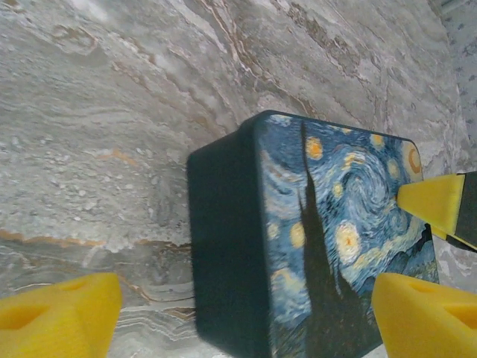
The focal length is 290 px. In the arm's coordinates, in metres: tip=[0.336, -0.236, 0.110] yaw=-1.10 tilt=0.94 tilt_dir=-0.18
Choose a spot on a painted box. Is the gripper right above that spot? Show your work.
Painted box: pixel (320, 239)
Where the gripper would land: (138, 272)
Offset right in the picture ≈ 0.063 m
Offset up in the picture ≈ 0.017 m
Picture right, in the arm's axes = (cos(yaw), sin(yaw)) = (cos(-1.10), sin(-1.10)) = (0.454, -0.891)
Picture up, in the arm's axes = (-sin(yaw), cos(yaw)) = (0.891, 0.454)
Move = offset right · picture right + offset up · picture up = 0.063 · (0.454, -0.891) + 0.017 · (0.891, 0.454) = (0.044, -0.048) m
New position = tip + move = (0.336, -0.236) + (0.044, -0.048) = (0.380, -0.284) m
Distance to move = √(0.044² + (-0.048)²) = 0.065 m
Lined up (within 0.02 m)? 0.065 ≥ 0.02, so no
